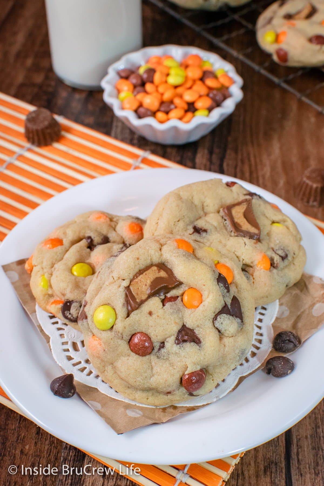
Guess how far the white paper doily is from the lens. roughly 377 millimeters
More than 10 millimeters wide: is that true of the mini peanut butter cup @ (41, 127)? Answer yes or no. yes
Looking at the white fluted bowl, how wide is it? roughly 94 millimeters
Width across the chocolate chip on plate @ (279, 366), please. roughly 15 millimeters
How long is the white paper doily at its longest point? roughly 111 millimeters
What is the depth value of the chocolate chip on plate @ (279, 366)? roughly 370 millimeters
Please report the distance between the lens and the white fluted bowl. roughly 497 millimeters
